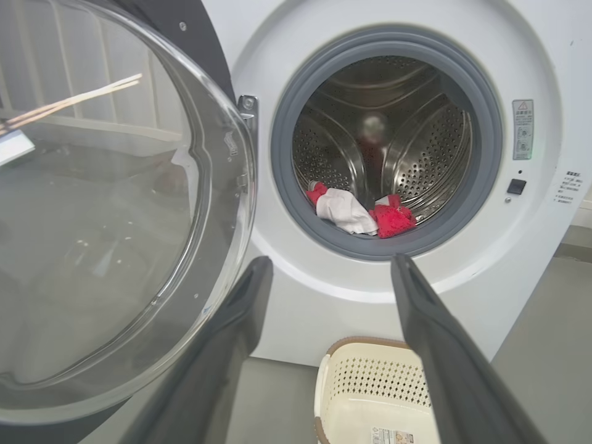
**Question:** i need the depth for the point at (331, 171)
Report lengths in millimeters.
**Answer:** 841mm from the camera.

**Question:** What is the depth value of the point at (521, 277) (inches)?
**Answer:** It's about 17.9in away.

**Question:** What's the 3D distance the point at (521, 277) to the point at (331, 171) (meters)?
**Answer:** Straight line: 0.529m.

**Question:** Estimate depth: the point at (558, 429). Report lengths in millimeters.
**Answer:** That's 528mm.

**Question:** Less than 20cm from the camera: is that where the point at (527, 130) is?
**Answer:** No.

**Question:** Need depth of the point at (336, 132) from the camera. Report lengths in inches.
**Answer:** Roughly 31.3in from the viewpoint.

